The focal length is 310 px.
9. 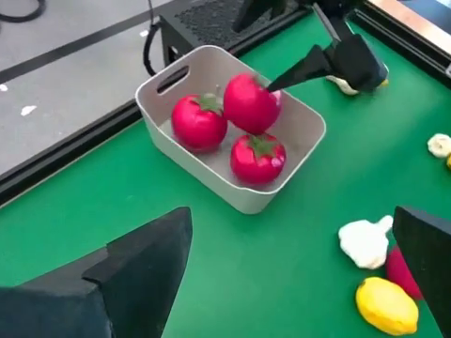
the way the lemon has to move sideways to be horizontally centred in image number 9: left.
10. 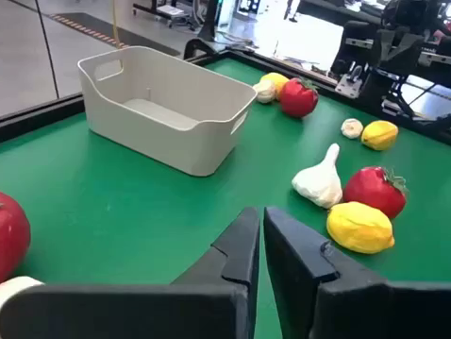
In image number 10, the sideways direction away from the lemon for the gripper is left.
